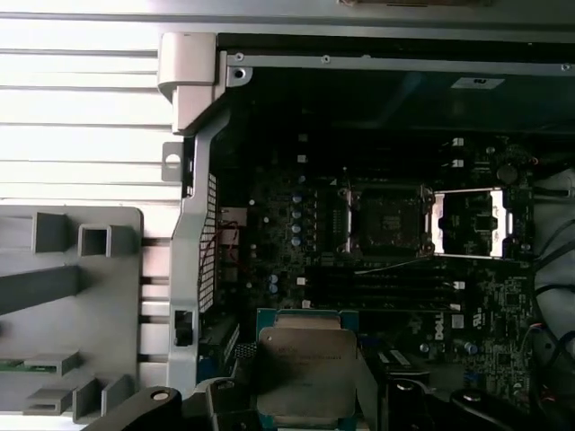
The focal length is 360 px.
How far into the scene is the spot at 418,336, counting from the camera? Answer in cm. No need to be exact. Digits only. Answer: 34
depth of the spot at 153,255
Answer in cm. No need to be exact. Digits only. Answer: 37
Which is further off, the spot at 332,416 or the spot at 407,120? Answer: spot at 407,120
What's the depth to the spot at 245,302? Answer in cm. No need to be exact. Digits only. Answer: 34
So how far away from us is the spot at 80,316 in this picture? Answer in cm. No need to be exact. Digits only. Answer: 36
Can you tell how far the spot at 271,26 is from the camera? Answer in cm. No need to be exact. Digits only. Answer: 38
